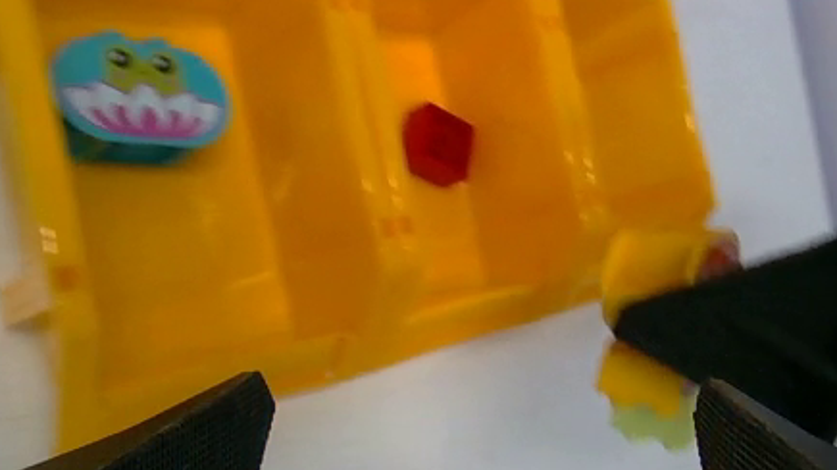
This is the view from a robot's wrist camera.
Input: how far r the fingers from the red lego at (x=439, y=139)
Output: About 10.1 in.
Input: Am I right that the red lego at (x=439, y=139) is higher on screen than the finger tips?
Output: Yes.
